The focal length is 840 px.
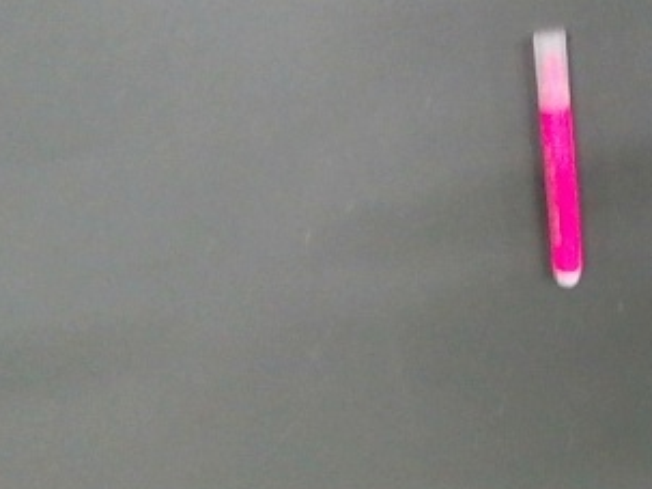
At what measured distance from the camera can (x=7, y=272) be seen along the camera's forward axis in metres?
0.46

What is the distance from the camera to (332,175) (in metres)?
0.43

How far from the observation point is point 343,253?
44.5 cm

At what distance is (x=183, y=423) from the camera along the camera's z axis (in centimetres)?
49.8

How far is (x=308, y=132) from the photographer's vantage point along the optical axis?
0.42 metres

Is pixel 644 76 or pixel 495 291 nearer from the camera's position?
pixel 644 76

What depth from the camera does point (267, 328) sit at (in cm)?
46.7

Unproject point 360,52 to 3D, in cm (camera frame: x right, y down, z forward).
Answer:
(1.7, -9.1, 39.8)

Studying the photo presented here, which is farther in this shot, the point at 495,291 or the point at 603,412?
the point at 603,412

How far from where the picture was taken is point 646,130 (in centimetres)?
40.5

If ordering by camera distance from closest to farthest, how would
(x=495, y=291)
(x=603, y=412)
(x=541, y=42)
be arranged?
(x=541, y=42) → (x=495, y=291) → (x=603, y=412)

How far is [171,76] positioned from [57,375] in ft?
0.61

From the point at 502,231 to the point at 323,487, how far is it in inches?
7.80

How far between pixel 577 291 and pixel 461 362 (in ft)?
0.26

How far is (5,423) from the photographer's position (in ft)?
1.65

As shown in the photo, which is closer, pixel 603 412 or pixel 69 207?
pixel 69 207

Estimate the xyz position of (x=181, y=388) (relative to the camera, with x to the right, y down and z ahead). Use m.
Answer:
(-0.079, 0.081, 0.488)

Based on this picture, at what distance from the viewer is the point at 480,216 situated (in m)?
0.43

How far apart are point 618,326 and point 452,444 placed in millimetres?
123

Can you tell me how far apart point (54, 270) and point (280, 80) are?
157mm

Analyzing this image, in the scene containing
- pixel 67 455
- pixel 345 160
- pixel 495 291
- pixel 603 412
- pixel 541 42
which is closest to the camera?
pixel 541 42

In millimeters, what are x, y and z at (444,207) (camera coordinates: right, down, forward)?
(62, -19, 430)
